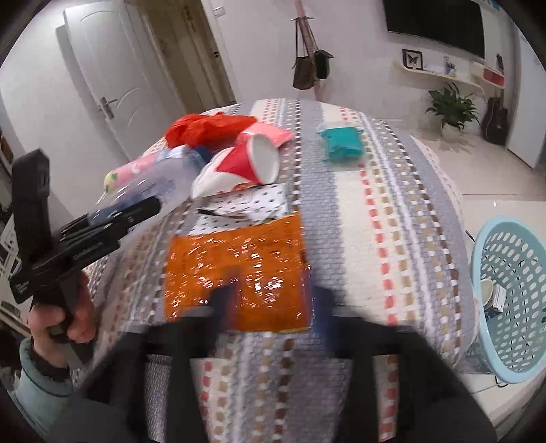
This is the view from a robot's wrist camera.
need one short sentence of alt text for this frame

Assorted wrappers and packets lie on a striped, patterned cloth in a room with a white door and a plant.

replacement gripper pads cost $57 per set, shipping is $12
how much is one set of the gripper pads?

$57 per set

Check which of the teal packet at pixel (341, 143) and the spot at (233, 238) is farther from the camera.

The teal packet at pixel (341, 143).

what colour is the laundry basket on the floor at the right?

The laundry basket is light blue.

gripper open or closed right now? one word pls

Open

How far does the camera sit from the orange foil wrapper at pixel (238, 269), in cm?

~13.9 centimetres.

